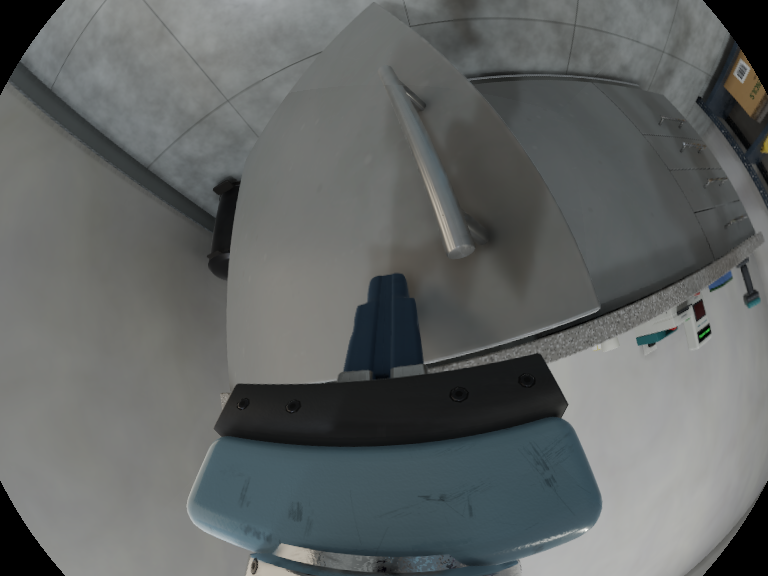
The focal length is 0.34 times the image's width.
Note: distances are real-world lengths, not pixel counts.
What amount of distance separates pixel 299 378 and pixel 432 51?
0.352 meters

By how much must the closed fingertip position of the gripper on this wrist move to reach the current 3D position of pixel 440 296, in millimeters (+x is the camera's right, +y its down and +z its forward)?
(28, 1, -9)

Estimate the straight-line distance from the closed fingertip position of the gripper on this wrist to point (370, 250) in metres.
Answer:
0.051

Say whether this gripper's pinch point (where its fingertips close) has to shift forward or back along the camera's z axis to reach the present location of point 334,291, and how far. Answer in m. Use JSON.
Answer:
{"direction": "forward", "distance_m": 0.063}

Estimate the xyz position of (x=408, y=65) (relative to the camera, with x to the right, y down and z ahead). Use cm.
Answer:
(2.5, -22.4, 19.3)

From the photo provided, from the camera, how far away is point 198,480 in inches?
1.56

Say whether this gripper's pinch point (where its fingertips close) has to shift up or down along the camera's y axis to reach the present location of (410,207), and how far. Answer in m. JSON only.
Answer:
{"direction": "up", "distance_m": 0.059}

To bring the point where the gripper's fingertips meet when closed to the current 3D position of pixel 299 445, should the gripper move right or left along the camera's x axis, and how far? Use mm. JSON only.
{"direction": "left", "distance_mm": 25}

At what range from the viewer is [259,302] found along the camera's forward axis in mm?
347

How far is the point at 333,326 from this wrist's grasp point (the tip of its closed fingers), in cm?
7.9

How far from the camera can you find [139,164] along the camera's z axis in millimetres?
609

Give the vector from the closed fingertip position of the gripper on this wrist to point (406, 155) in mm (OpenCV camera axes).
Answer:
(13, -104, 24)

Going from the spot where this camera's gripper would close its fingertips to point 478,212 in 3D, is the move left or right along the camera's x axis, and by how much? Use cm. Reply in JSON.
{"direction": "right", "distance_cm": 4.8}

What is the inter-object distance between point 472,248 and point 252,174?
627mm

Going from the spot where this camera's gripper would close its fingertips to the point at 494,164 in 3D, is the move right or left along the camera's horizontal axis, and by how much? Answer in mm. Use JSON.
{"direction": "right", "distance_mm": 59}

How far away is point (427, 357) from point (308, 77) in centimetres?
60.1

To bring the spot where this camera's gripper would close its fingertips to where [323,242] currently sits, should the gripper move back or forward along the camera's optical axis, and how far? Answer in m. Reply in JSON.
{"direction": "forward", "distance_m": 0.086}

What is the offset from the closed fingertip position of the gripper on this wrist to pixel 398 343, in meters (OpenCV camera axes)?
(0.001, 0.016, -0.062)

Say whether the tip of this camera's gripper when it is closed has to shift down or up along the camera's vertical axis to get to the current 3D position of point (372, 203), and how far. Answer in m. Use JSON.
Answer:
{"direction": "up", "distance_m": 0.071}

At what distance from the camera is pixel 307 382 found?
0.231 meters
